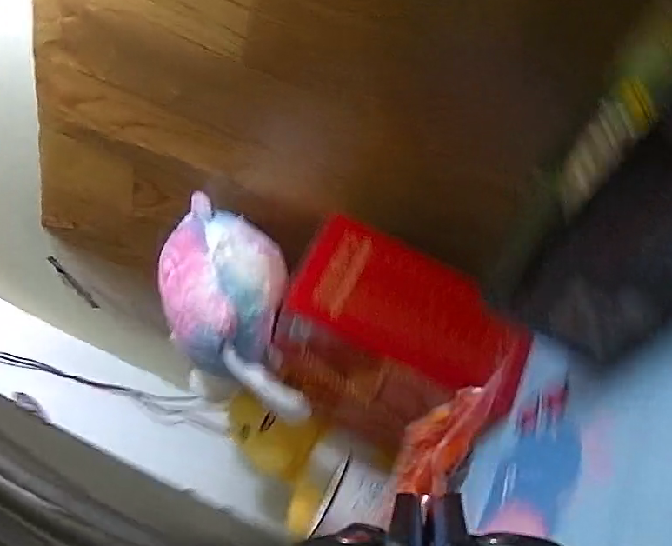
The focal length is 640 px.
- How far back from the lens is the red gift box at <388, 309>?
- 510 mm.
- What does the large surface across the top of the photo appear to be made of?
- It appears to be made of brown wood.
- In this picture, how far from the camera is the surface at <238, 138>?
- 583 mm.
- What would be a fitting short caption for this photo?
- Soft toy beside a box
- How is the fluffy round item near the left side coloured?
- It has soft patches of pink, blue and white.
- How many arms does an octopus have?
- Eight
